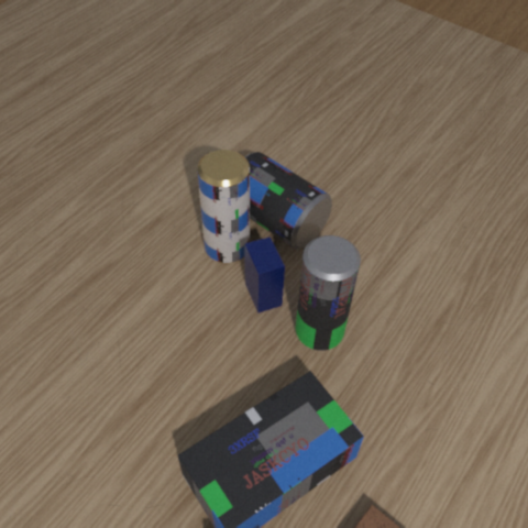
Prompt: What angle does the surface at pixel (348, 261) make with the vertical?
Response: Around 89 degrees

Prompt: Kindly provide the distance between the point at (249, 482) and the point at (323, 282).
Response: Around 7 inches

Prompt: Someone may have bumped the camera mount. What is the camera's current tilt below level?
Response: Around 53 degrees

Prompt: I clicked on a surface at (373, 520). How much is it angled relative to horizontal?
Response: Around 0 degrees

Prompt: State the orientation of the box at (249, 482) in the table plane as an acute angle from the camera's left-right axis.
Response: Around 35 degrees

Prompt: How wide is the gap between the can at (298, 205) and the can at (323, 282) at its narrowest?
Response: Around 3 inches

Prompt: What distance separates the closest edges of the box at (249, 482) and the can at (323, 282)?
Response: Around 2 inches

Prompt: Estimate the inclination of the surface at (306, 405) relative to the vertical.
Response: Around 90 degrees

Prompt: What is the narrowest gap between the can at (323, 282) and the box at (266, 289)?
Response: Around 1 inch

